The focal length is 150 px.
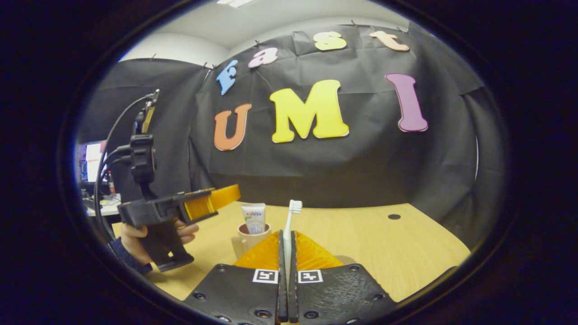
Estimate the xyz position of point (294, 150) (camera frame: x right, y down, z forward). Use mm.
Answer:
(12, -87, 647)

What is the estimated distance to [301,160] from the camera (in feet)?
2.08

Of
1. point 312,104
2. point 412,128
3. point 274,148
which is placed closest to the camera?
point 412,128

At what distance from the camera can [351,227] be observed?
0.42 metres

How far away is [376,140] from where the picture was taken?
496 millimetres

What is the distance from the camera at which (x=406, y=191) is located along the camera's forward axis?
1.628ft

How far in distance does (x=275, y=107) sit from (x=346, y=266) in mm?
757

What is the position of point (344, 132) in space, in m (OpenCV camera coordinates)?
(0.214, -0.162, 0.550)

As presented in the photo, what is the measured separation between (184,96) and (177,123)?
30.6 cm

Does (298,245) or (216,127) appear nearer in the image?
(298,245)

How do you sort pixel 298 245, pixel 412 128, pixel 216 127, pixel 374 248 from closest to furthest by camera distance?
1. pixel 298 245
2. pixel 374 248
3. pixel 412 128
4. pixel 216 127

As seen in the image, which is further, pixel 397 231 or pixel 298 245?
pixel 397 231

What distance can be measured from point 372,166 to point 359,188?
4.66 inches

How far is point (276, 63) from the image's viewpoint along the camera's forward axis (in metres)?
0.68

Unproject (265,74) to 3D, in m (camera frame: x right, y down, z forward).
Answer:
(-0.164, -0.652, 0.714)

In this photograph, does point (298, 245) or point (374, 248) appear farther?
point (374, 248)

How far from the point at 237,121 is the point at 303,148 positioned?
1.499ft

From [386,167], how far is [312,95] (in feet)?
1.58

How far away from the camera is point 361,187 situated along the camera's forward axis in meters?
0.56

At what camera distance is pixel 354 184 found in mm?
573

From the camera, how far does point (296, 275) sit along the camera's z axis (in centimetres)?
6.4

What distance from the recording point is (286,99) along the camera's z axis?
0.65 meters

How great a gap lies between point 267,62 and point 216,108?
20.68 inches
